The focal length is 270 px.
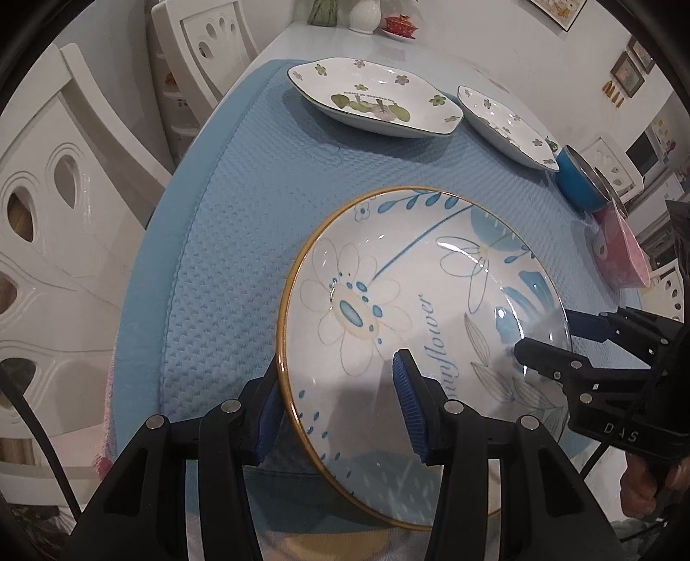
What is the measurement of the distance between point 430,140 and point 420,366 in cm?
23.3

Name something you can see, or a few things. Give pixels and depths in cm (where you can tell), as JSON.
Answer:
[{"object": "blue mat", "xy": [241, 216], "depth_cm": 15.6}, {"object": "vase", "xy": [365, 15]}, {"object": "large round plate", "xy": [409, 301], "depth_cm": 14.3}]

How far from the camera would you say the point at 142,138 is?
0.68 metres

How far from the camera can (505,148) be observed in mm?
247

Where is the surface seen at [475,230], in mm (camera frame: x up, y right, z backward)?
(39, 91, -163)

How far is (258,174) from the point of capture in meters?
0.17

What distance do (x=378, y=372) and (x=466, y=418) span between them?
57 mm

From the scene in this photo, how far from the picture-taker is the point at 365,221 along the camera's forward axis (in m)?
0.14

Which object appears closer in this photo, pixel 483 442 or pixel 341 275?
pixel 483 442

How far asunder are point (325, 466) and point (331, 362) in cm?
4.6

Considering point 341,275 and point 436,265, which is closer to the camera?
point 341,275

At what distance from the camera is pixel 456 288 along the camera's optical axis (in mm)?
154

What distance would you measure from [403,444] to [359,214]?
11.6 cm

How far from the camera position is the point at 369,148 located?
210 mm

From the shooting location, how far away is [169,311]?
4.80 inches

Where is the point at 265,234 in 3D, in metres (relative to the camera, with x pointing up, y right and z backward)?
(0.032, -0.046, -0.154)

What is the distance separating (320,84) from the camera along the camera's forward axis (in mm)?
233

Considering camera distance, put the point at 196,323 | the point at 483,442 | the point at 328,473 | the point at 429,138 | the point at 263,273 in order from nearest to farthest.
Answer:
the point at 483,442 < the point at 328,473 < the point at 196,323 < the point at 263,273 < the point at 429,138
